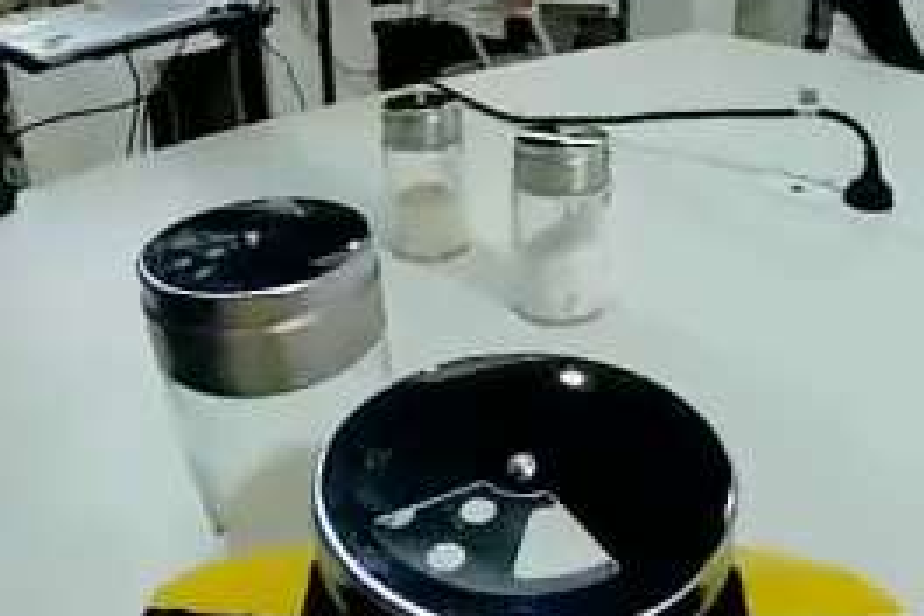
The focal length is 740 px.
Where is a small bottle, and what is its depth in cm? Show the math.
Pixel: (558, 162)
Edges: (563, 127), (563, 320)
Apparent size = 320 − 127 = 193 px
Actual size ≈ 9.0 cm
Depth = focal length × actual size ÷ apparent size = 740 × 9.0 ÷ 193 = 34.5 cm
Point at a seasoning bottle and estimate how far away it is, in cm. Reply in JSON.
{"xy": [264, 292], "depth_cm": 13.1}
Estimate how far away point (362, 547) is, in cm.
7.8
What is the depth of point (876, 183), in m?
0.47
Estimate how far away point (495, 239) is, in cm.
44.0
